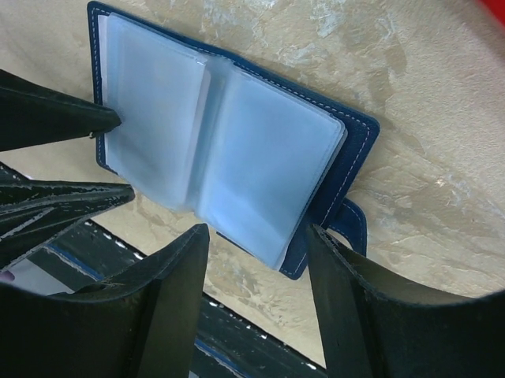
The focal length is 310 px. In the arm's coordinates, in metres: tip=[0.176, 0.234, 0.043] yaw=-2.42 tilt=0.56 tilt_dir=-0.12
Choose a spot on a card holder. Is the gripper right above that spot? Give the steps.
Card holder: pixel (223, 141)
Going straight down, the gripper lands at: (268, 214)
Gap right in the picture: about -0.027 m
Gap up in the picture: about 0.034 m
Picture right, in the arm's axes = (cos(yaw), sin(yaw)) = (cos(-2.42), sin(-2.42)) = (-0.751, -0.661)
Picture up, in the arm's axes = (-sin(yaw), cos(yaw)) = (0.661, -0.751)
Move = gap right * picture right + gap up * picture up = -0.027 * (-0.751, -0.661) + 0.034 * (0.661, -0.751) = (0.043, -0.008) m
Target = tip + move = (0.176, 0.234) + (0.043, -0.008) = (0.219, 0.226) m
Length of the move = sqrt(0.043^2 + (-0.008)^2) = 0.044 m
Lined up (within 0.02 m)? 0.044 >= 0.02, so no
